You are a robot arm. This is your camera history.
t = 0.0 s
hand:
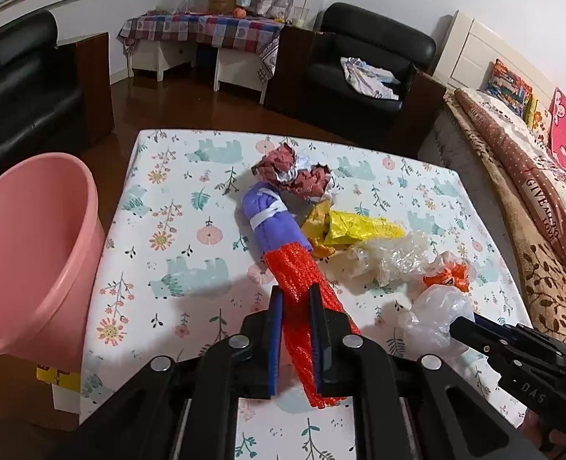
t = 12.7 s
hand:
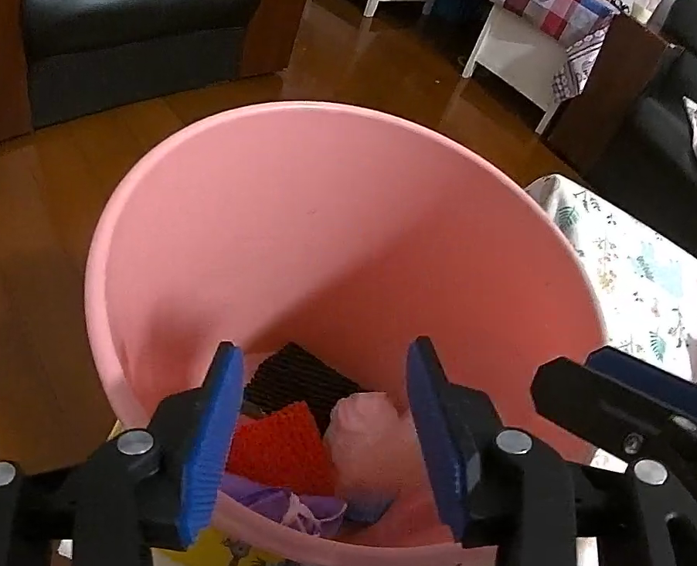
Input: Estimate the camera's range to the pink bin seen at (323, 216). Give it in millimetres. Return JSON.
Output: {"estimate_mm": 289}
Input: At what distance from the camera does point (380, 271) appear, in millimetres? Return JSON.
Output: {"estimate_mm": 316}
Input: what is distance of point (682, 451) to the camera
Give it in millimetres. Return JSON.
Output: {"estimate_mm": 84}
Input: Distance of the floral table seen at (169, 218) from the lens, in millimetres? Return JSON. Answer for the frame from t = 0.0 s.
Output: {"estimate_mm": 223}
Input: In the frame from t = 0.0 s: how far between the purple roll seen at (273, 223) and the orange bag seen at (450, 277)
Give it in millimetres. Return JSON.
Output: {"estimate_mm": 170}
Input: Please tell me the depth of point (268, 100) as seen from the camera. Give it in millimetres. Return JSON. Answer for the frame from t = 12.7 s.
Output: {"estimate_mm": 1150}
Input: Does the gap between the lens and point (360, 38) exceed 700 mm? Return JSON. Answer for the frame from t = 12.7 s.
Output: {"estimate": true}
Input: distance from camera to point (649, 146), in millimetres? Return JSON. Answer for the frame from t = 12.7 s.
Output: {"estimate_mm": 1155}
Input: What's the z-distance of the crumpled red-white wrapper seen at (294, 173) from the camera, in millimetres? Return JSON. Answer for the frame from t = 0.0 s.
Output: {"estimate_mm": 226}
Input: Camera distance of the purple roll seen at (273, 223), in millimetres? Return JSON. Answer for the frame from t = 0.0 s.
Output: {"estimate_mm": 214}
